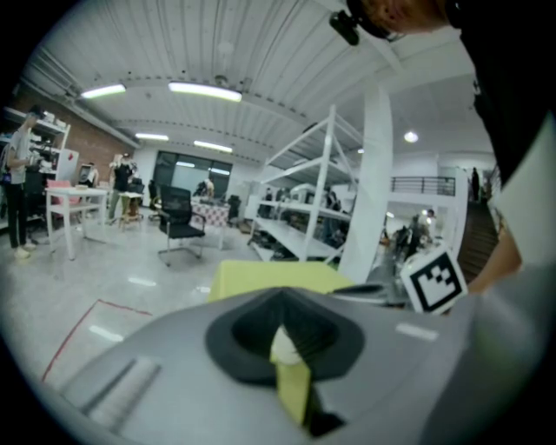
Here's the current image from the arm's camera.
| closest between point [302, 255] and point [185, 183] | point [302, 255] |
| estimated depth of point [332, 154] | 1.6 metres |
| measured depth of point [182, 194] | 1.6 metres |
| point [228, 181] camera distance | 4.8 metres |
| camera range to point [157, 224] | 2.6 metres |
